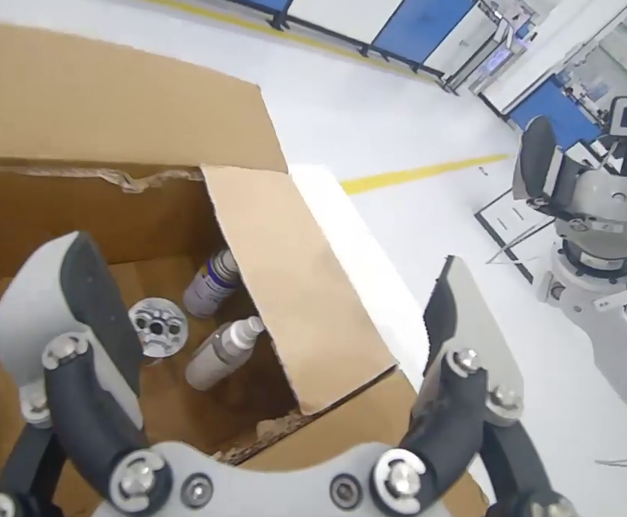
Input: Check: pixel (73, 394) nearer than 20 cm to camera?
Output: yes
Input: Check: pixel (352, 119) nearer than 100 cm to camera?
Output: no
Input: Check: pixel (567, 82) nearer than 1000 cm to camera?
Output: yes
